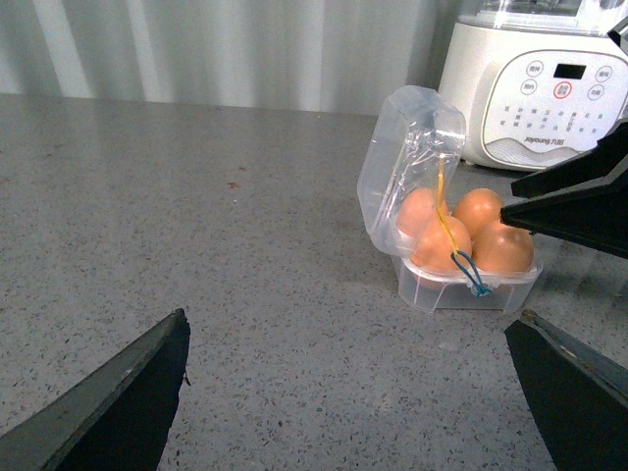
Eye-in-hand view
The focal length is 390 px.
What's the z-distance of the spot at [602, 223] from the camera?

Close to 8.0in.

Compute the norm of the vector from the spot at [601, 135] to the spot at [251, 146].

About 17.1in.

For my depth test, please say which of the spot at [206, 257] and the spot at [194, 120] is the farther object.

the spot at [194, 120]

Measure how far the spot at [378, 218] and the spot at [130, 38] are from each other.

It comes to 26.2in.

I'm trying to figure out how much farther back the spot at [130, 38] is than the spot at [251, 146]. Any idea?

5.1in more distance.

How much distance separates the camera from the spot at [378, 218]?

Depth: 9.6in.

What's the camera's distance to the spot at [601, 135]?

Looks like 17.7in.

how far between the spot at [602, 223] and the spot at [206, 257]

The distance is about 10.5in.

